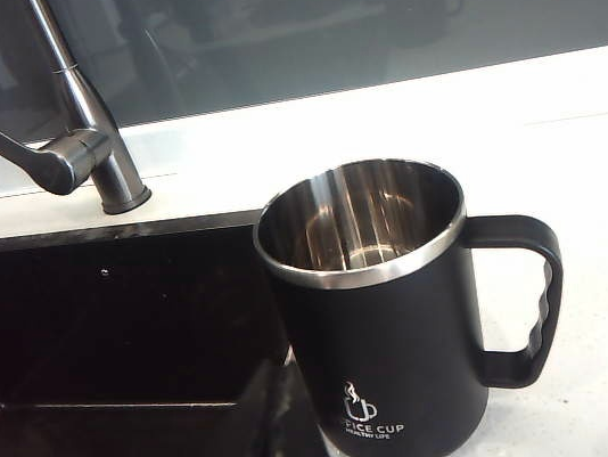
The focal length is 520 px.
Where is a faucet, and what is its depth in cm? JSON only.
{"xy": [91, 149], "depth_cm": 47.0}
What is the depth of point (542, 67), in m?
0.452
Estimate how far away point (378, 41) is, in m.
0.479
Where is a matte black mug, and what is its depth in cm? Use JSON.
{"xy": [364, 245], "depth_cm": 24.9}
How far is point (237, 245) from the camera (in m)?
0.426
